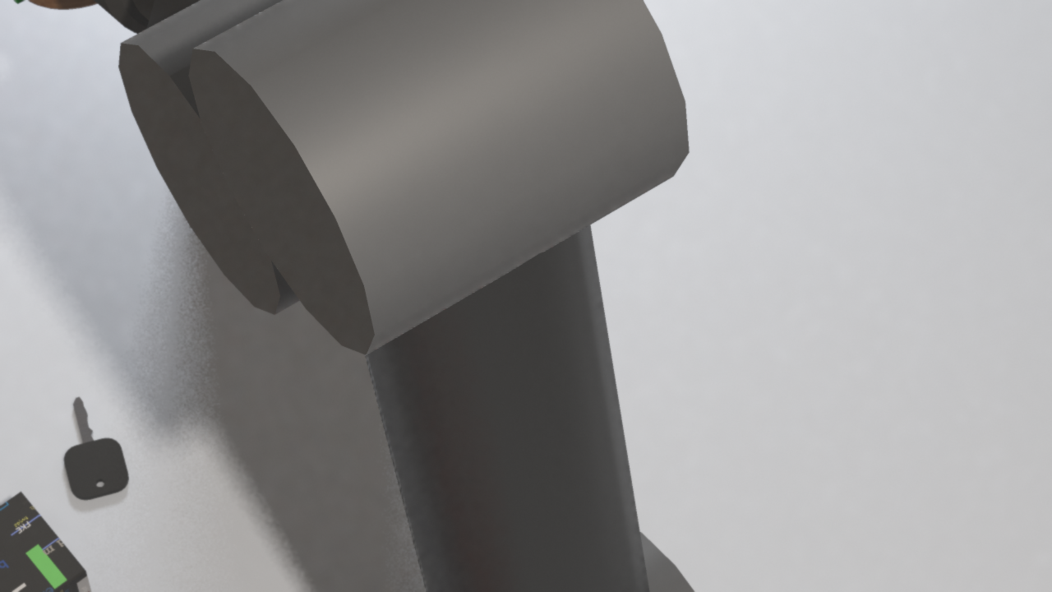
What's the camera's distance to the key at 94,462 in meters? 1.42 m
How far does the spot at 525,94 lie from the point of view of this shot in meters? 0.91 m
How far from the camera would you say the spot at 686,164 is in meters? 1.51 m
how far the spot at 686,164 from the key at 94,462
Use meters. 0.33 m
